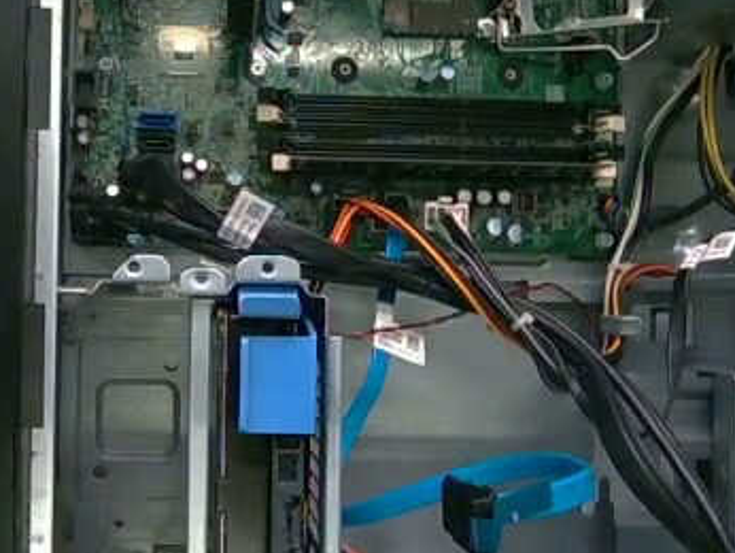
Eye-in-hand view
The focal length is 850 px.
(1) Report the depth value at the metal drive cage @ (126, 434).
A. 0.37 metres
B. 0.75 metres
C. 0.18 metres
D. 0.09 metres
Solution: A
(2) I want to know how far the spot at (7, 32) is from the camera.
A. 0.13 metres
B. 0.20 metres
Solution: B
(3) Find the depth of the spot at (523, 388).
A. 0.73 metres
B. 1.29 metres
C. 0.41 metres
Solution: C
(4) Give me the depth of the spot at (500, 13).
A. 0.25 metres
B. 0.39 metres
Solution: B
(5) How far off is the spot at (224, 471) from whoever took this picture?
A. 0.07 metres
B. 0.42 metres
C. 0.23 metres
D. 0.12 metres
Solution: C
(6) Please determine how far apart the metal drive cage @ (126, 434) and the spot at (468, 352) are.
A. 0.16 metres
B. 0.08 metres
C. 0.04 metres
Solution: A
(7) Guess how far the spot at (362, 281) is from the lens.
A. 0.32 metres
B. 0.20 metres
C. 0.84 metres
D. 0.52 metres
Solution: A
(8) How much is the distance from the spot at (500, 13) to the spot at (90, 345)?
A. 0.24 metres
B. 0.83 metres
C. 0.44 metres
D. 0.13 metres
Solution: A
